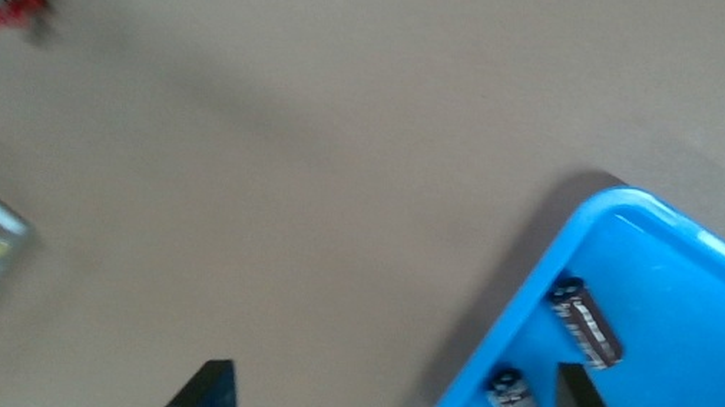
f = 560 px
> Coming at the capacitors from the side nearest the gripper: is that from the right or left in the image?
left
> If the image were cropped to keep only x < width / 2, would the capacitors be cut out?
yes
